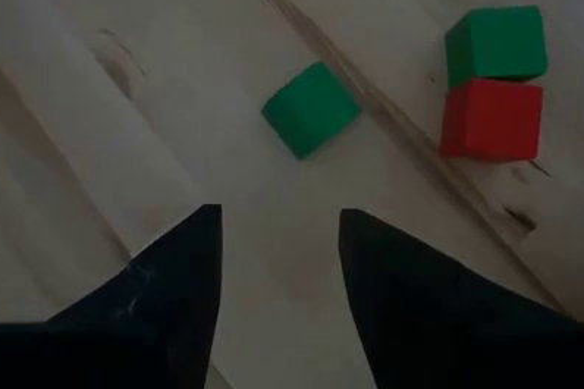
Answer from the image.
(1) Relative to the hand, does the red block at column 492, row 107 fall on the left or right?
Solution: right
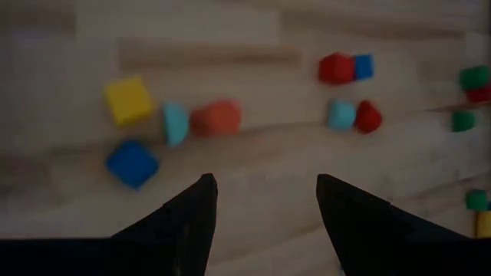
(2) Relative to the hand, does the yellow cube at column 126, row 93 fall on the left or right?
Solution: left
